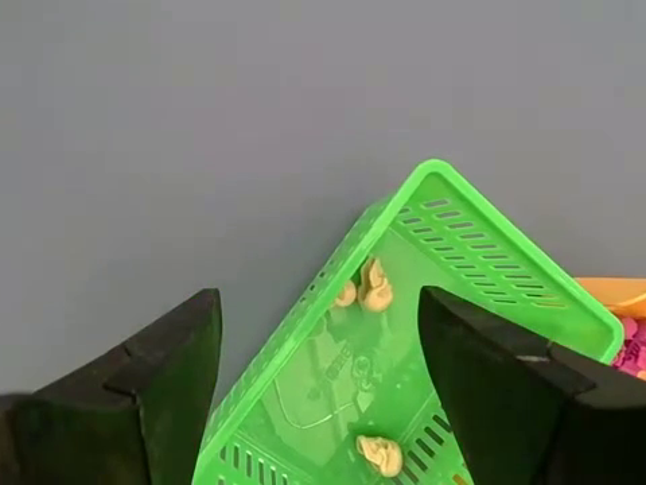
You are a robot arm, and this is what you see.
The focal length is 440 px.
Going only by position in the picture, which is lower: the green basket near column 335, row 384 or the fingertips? The green basket near column 335, row 384.
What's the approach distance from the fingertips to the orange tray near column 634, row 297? Roughly 5.7 cm.
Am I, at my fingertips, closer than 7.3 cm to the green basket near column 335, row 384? No.
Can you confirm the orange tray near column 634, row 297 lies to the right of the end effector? Yes.
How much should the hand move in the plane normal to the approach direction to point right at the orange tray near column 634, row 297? 12.9 cm to the right and 2.4 cm down.
